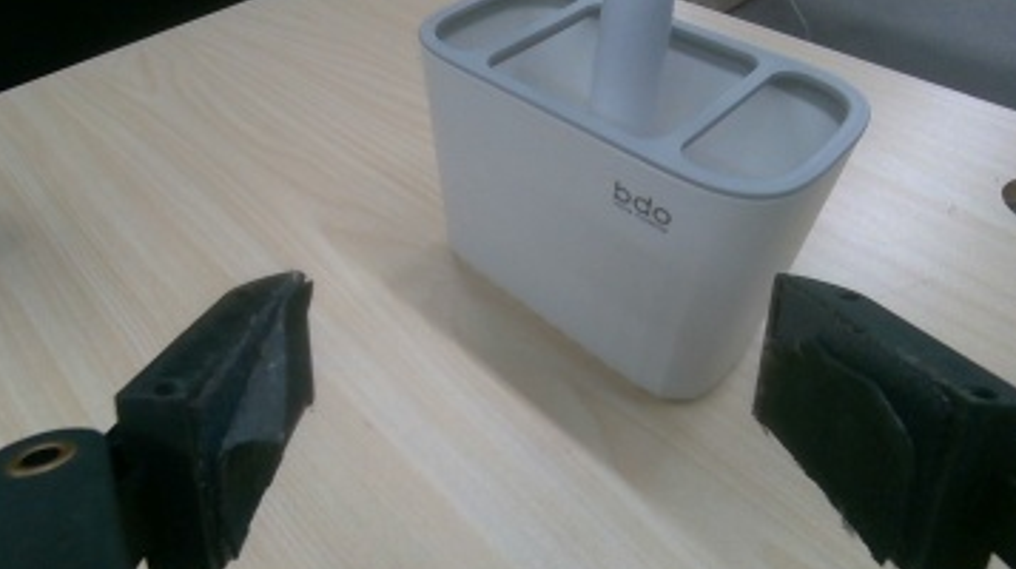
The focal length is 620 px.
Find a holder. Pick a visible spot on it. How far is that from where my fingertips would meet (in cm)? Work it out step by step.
Where the fingertips would meet: pixel (526, 300), depth ≈ 11.2 cm
Holder: pixel (630, 234), depth ≈ 19.5 cm
Ahead = object depth − fingertip depth = 19.5 − 11.2 = 8.3 cm
Right of the fingertips ≈ 3.9 cm
Down from the fingertips ≈ -1.6 cm
Straight-line distance = √(ahead² + right² + down²) = √(8.3² + 3.9² + (-1.6)²) = 9.3 cm
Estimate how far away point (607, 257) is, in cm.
21.0
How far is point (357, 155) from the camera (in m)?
0.365
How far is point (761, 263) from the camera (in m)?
0.184
